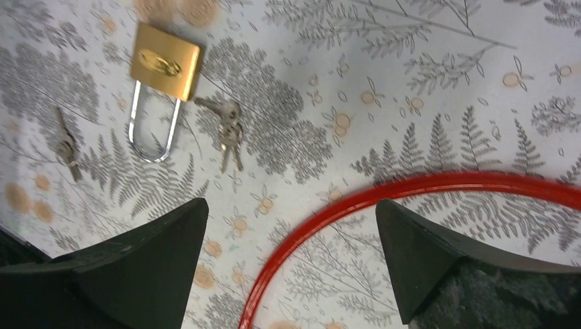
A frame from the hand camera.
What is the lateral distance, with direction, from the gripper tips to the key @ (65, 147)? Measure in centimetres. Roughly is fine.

Measured left/right from the fingertips, the key @ (65, 147) sits 24 cm to the left.

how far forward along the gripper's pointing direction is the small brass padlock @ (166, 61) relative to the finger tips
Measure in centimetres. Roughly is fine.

Looking down the gripper's axis, the fingertips are behind the small brass padlock @ (166, 61) by 13 cm.

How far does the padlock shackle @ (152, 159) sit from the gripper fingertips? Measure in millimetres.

Measured at the fingertips, my distance to the padlock shackle @ (152, 159) is 187 mm.

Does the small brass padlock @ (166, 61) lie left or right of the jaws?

To reach the small brass padlock @ (166, 61), the hand has to go left.

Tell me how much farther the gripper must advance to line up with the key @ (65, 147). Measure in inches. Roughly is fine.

The gripper's remaining advance to be level with the key @ (65, 147) is 5 in.

